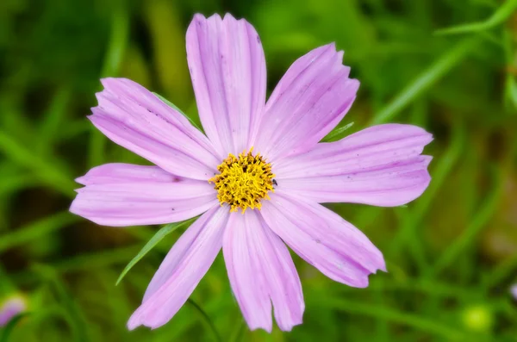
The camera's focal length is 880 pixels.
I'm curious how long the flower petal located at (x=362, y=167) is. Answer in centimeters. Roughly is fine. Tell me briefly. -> My estimate is 3 centimeters.
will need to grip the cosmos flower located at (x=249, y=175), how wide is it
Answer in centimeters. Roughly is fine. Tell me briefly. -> About 7 centimeters.
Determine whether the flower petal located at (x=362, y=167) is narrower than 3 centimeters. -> Yes.
